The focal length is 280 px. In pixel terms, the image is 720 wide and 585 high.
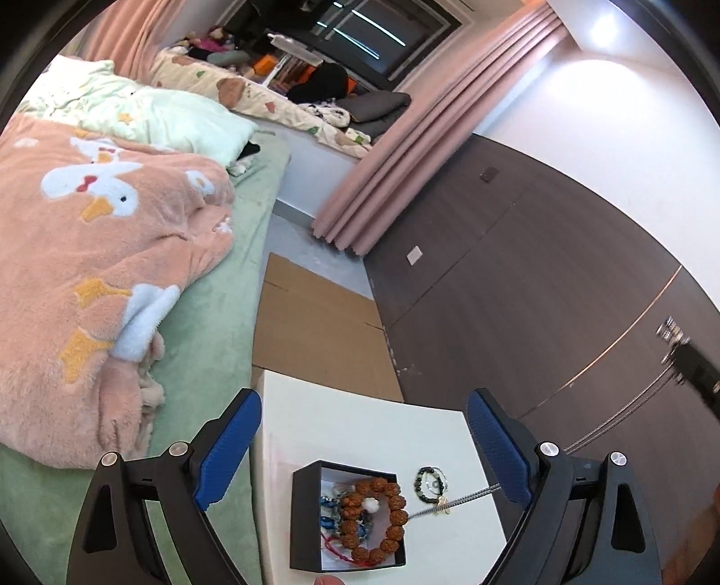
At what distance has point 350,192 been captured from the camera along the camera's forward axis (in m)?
1.49

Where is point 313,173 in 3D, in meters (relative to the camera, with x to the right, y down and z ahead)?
(-0.280, -0.719, 1.546)

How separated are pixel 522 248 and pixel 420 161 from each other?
850 mm

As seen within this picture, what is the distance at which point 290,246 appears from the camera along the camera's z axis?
1511 mm

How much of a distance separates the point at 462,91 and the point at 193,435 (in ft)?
5.77

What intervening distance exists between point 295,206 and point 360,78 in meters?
1.38

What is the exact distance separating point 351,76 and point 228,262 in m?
2.29

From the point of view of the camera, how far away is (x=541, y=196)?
94.3 centimetres

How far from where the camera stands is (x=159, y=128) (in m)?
0.45

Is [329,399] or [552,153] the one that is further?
[552,153]

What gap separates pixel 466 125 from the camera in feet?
4.37

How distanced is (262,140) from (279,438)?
48.44 inches

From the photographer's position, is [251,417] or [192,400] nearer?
[251,417]

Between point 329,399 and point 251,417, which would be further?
point 329,399

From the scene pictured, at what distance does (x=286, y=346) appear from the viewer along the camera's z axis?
3.230 ft

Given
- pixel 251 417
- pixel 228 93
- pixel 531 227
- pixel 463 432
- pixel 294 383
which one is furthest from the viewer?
pixel 228 93

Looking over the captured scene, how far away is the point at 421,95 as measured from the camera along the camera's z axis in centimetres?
123.0

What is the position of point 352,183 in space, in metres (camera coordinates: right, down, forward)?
(-0.043, -0.608, 1.473)

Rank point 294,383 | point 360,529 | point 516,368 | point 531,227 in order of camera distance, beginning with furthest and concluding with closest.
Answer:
point 531,227 > point 516,368 > point 294,383 > point 360,529

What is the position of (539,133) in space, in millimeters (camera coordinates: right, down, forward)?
(934, -860, 1062)

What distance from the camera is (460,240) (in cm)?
126.0

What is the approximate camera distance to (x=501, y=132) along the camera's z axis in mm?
1313

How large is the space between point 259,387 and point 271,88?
6.568 feet
